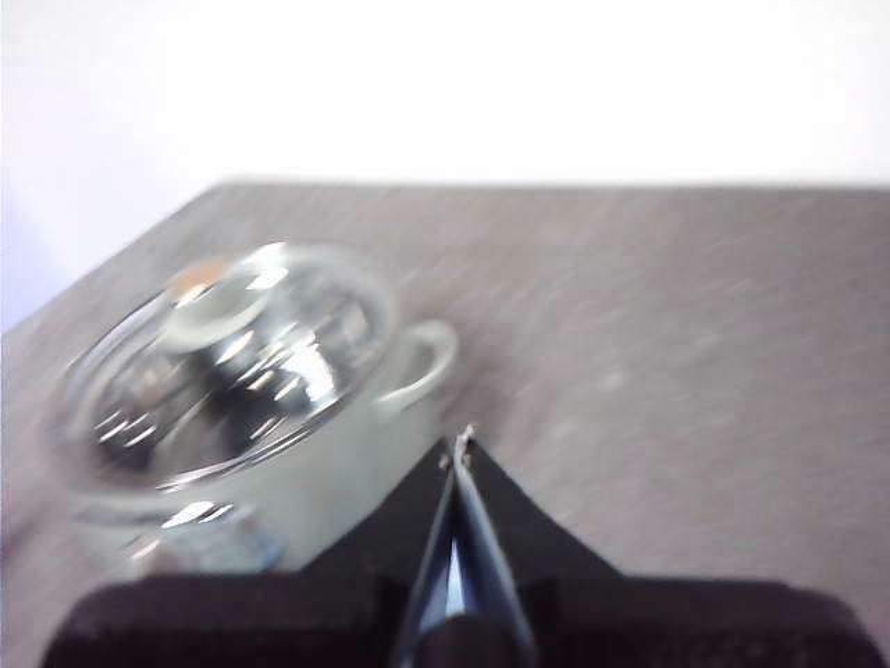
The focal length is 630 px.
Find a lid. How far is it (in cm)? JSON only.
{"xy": [248, 354], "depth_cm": 51.6}
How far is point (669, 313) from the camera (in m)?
0.57
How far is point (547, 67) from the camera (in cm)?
71.3
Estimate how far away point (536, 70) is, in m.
0.72
